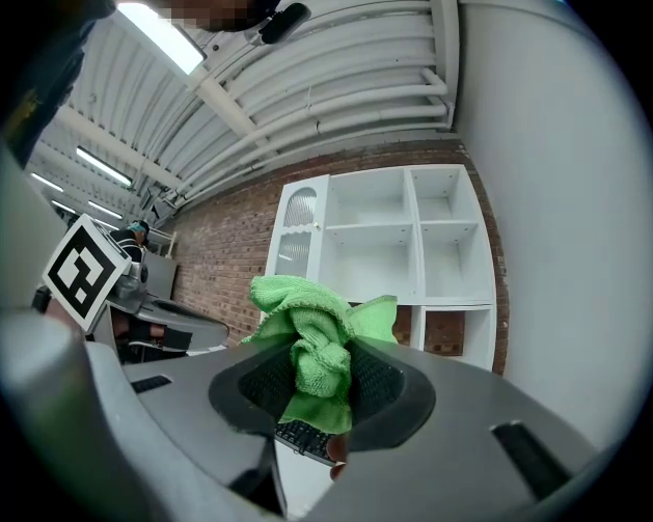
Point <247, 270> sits 127 cm from the camera.
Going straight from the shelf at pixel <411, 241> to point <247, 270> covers 125 cm.
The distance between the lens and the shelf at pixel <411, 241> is 65 cm.
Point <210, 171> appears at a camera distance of 160 cm.
